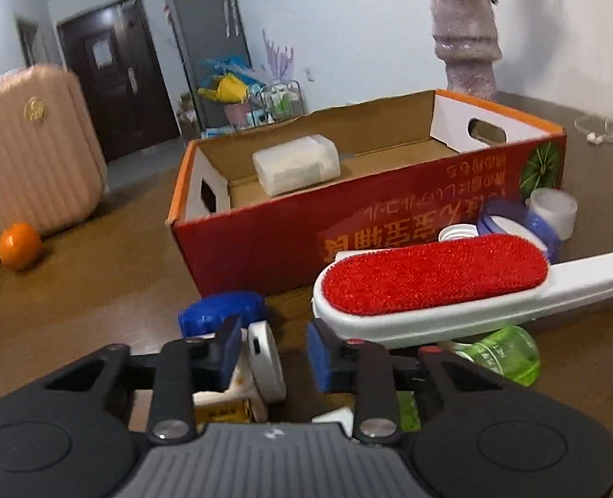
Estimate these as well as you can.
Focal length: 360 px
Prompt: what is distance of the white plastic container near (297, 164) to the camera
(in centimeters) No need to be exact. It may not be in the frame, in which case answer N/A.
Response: Maybe 37 cm.

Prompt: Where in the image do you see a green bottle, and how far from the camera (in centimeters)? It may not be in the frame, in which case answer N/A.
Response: (501, 354), 13 cm

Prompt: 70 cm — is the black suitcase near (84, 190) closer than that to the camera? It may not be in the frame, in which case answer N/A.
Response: N/A

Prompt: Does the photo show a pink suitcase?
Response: yes

